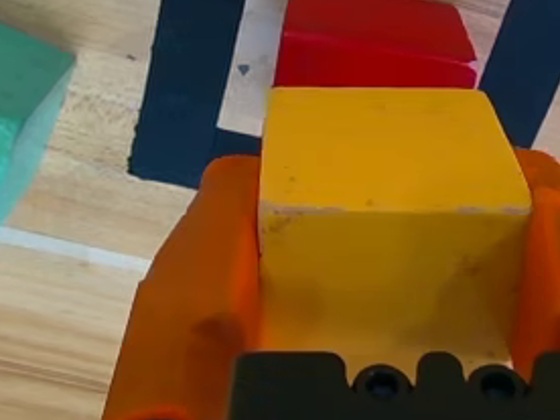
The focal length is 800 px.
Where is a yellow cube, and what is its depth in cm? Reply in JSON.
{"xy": [392, 187], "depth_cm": 12.3}
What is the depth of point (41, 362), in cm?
24.6
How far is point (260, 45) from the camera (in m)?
0.20
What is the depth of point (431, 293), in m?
0.13
